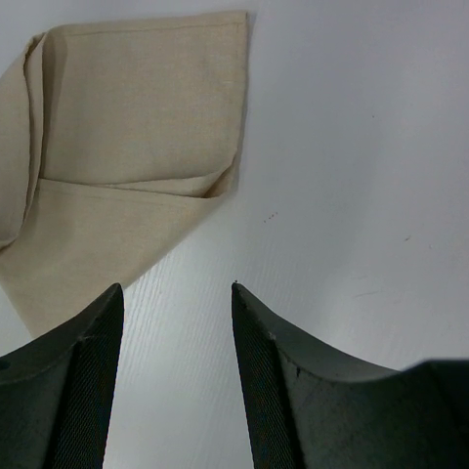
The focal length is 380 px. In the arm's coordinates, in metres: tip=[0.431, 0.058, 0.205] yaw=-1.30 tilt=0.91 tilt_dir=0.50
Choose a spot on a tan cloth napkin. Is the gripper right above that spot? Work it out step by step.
Tan cloth napkin: at (97, 151)
Where the gripper would land: (240, 261)
Offset right in the image ≈ -0.137 m
Offset up in the image ≈ 0.105 m
Image right, in the arm's axes = (cos(yaw), sin(yaw)) = (cos(-1.30), sin(-1.30)) = (0.267, -0.964)
Image up, in the arm's axes = (-sin(yaw), cos(yaw)) = (0.964, 0.267)
Move = offset right × image right + offset up × image up = -0.137 × (0.267, -0.964) + 0.105 × (0.964, 0.267) = (0.065, 0.160) m
New position = tip + move = (0.431, 0.058) + (0.065, 0.160) = (0.496, 0.218) m
Length of the move = √(0.065² + 0.160²) = 0.173 m
Lined up (within 0.02 m)? 0.173 ≥ 0.02, so no
